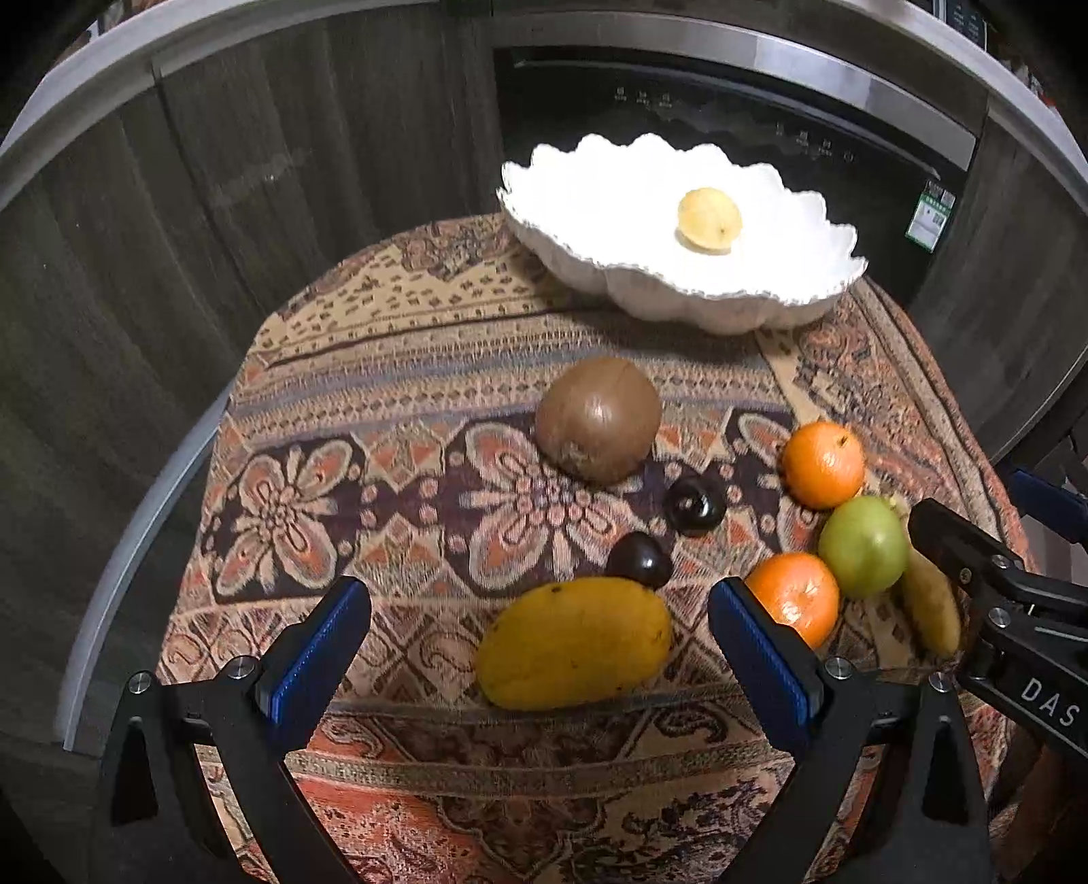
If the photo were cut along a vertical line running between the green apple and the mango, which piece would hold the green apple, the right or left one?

Right

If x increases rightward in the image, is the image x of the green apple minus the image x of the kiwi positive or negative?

Positive

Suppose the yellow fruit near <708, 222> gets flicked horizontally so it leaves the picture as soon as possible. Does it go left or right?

Right

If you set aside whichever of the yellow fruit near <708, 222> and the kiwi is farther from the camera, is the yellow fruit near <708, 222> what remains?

No

